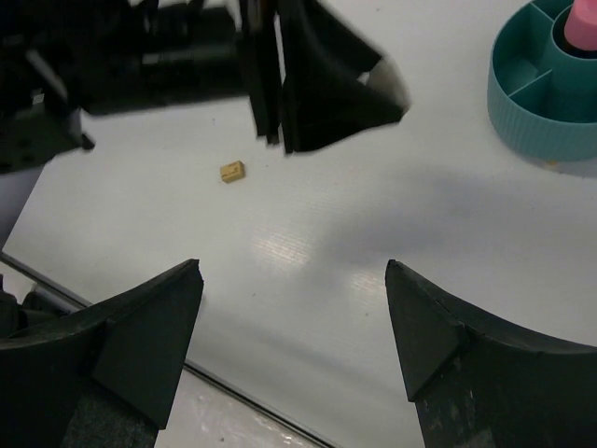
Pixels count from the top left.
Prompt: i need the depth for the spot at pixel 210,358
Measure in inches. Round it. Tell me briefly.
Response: I'd estimate 18 inches.

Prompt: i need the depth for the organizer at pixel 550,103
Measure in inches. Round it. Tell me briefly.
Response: I'd estimate 14 inches.

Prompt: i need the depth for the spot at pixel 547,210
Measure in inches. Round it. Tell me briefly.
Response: I'd estimate 15 inches.

